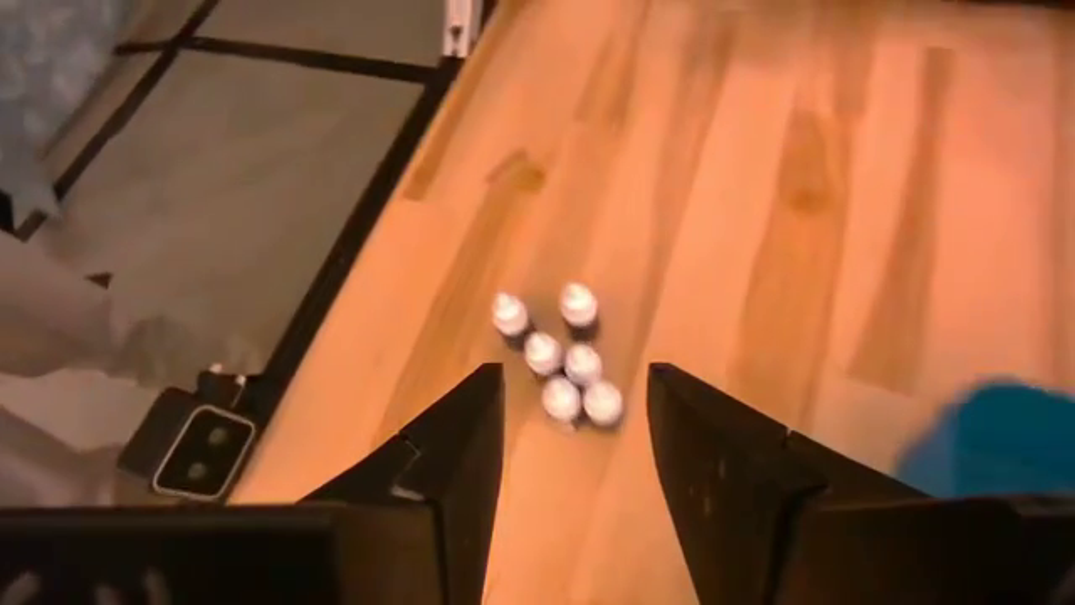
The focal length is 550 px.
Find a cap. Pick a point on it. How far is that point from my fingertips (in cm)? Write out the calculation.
Where the fingertips would meet: pixel (587, 395), depth: about 10.9 cm
Cap: pixel (561, 400), depth: about 24.6 cm
Forward = object depth - fingertip depth = 24.6 - 10.9 = 13.7 cm
Right of the fingertips: about 0.2 cm
Down from the fingertips: about 2.6 cm
Total distance = sqrt(forward^2 + right^2 + down^2) = sqrt(13.7^2 + 0.2^2 + 2.6^2) = 13.9 cm
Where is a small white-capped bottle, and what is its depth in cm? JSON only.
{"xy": [576, 296], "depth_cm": 26.2}
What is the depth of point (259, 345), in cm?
33.3
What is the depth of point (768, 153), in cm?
33.2
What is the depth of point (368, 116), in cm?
158.9
